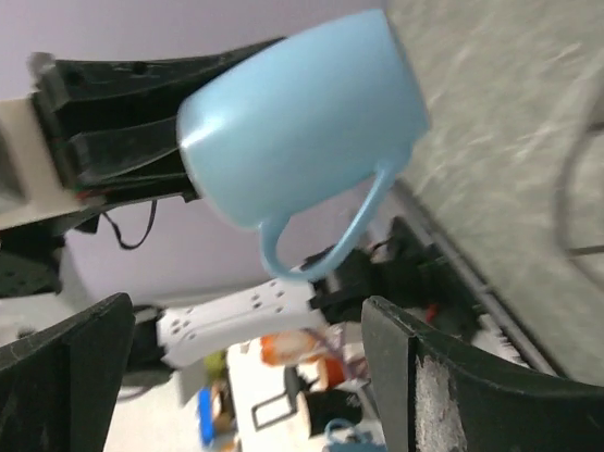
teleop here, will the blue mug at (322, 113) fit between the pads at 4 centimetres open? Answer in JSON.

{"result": false}

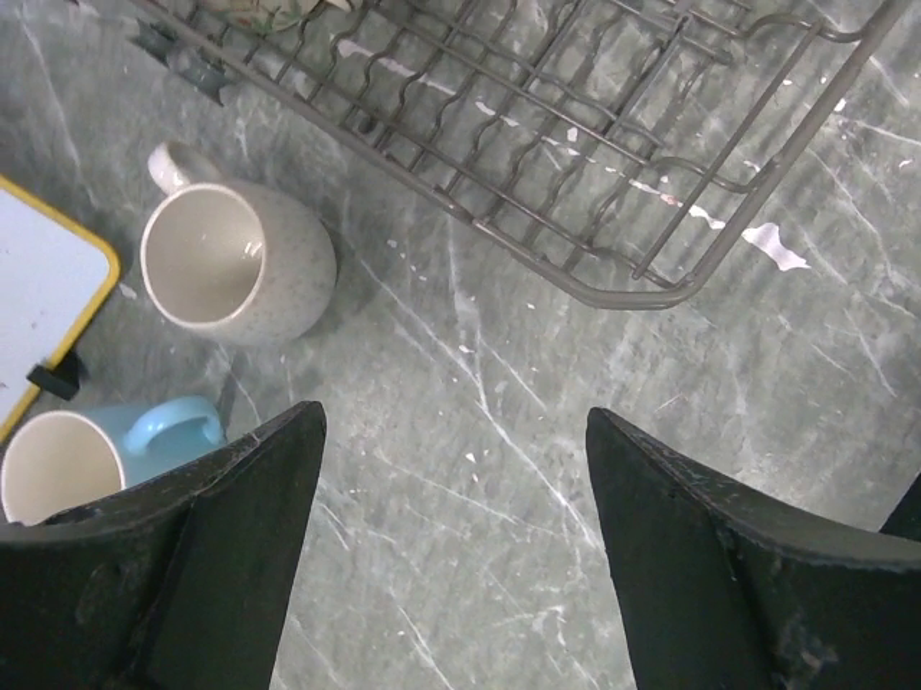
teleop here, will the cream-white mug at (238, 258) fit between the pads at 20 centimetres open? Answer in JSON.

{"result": true}

